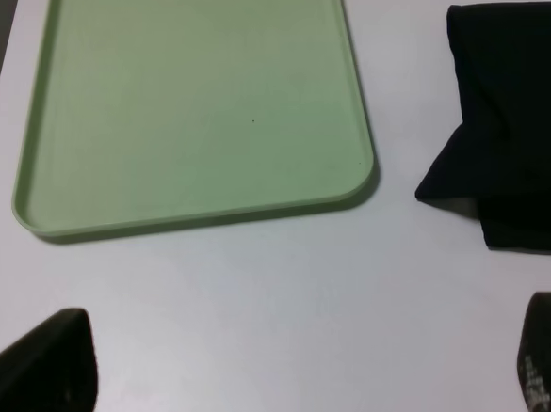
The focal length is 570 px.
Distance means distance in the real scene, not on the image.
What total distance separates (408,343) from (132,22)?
1.188 feet

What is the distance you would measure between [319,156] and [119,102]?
17.2 cm

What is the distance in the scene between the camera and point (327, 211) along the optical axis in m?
0.40

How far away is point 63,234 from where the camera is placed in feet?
1.34

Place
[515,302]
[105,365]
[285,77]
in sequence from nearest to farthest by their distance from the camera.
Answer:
[105,365]
[515,302]
[285,77]

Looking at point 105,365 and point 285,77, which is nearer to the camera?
point 105,365

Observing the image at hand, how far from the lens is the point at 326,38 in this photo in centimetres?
48.3

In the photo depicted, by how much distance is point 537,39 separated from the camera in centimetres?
43.1

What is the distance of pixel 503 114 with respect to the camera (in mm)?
398

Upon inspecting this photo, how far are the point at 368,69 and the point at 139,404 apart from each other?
0.40 metres

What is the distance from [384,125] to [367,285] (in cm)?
13.1

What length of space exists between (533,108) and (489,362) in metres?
0.33

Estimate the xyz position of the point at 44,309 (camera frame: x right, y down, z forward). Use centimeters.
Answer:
(-15.4, 6.9, 38.7)

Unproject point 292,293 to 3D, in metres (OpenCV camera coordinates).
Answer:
(0.011, 0.058, 0.377)

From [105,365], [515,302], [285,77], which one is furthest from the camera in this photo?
[285,77]

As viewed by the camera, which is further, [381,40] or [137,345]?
[381,40]

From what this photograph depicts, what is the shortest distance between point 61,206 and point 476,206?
0.30m

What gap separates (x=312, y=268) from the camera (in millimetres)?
384

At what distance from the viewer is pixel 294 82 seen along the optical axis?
462mm

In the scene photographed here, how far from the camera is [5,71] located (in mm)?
498

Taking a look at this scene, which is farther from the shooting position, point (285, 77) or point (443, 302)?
point (285, 77)

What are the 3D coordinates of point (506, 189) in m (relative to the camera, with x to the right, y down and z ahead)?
(0.144, -0.010, 0.356)

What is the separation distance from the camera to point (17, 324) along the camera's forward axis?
0.38 metres
